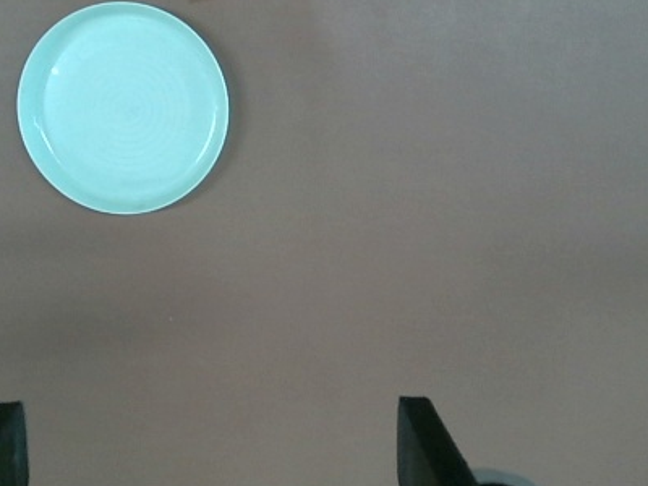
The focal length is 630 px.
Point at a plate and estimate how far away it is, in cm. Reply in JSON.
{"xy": [122, 106], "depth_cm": 56.1}
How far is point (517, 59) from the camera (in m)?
0.553
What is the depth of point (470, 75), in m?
0.556
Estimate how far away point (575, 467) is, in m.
0.604
